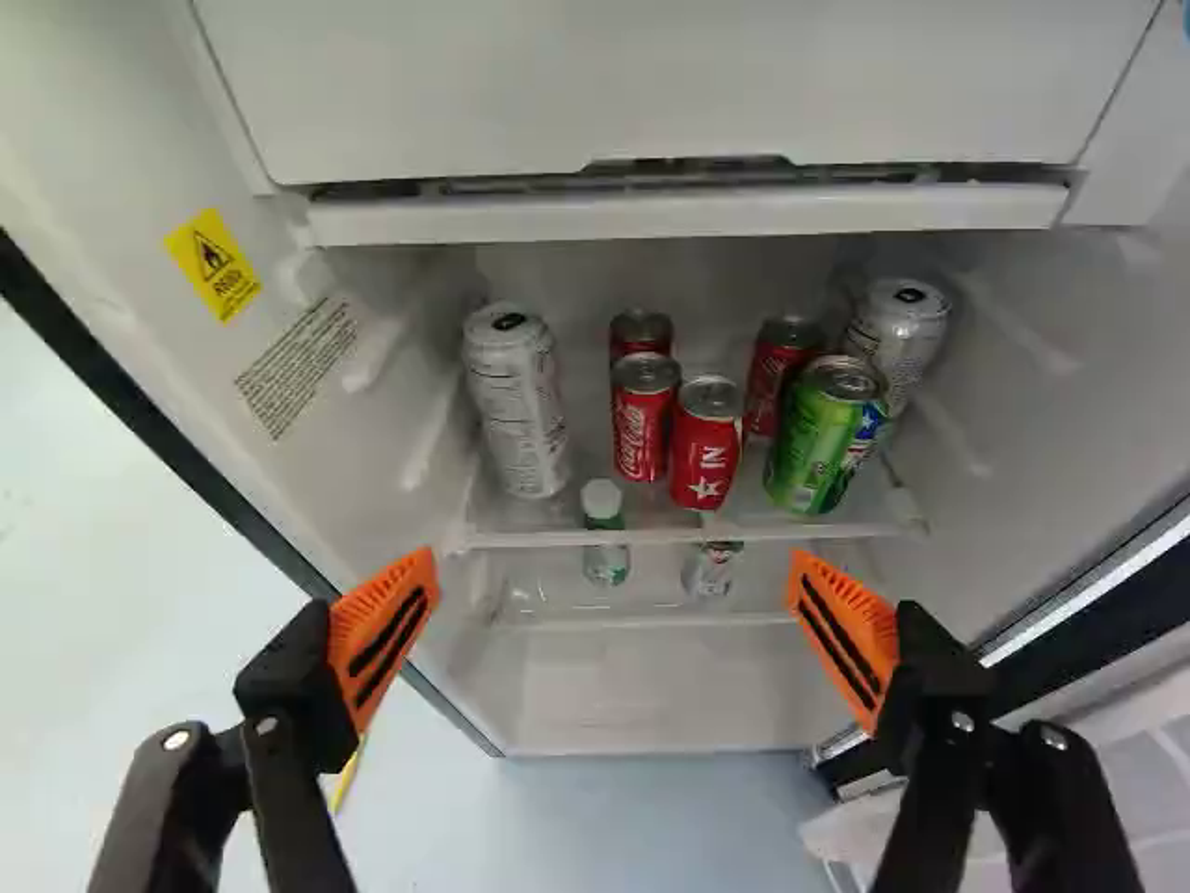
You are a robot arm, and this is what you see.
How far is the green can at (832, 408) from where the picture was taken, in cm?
30 centimeters.
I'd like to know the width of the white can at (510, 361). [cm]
6 centimeters.
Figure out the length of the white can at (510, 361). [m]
0.16 meters.
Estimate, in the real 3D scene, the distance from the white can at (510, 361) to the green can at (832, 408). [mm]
216 millimeters.
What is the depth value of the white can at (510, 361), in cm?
29 centimeters.
